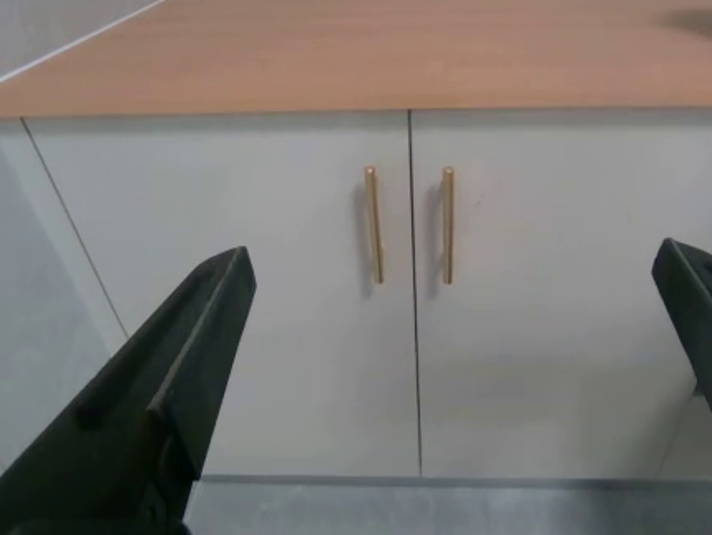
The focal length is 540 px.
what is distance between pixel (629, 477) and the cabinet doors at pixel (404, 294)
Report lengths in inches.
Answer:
21.5 inches
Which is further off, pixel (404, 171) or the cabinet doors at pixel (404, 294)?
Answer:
the cabinet doors at pixel (404, 294)
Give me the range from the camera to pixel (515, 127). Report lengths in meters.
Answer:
0.524 meters
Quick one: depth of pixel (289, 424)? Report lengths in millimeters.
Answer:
844 millimeters
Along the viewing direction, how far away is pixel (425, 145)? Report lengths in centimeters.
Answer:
54.8 centimeters
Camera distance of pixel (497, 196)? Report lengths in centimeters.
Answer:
57.3 centimeters
